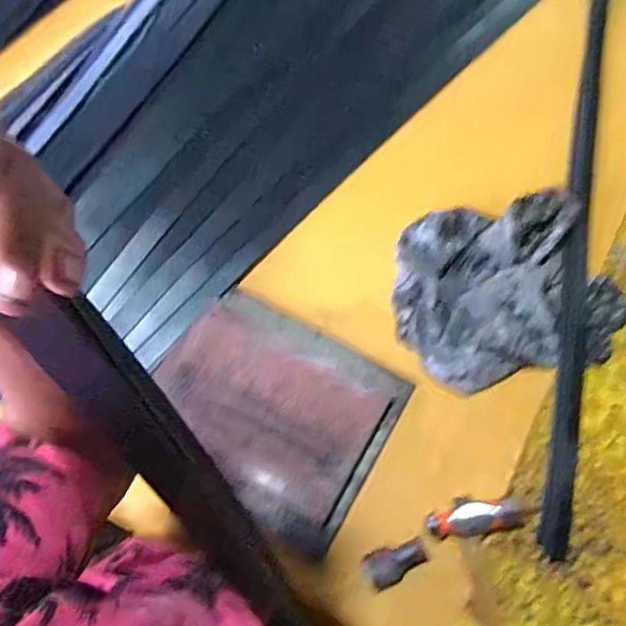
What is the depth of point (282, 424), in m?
0.694
